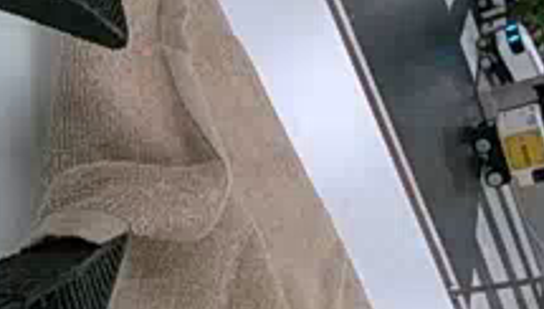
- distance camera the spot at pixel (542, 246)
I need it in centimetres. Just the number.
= 727.8
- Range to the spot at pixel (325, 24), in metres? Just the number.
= 0.539
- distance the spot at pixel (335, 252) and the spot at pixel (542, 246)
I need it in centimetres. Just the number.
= 789.7
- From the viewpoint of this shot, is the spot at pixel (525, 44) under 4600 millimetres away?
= no
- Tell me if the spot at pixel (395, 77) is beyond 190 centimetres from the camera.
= yes
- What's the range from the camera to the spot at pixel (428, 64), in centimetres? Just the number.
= 473.6
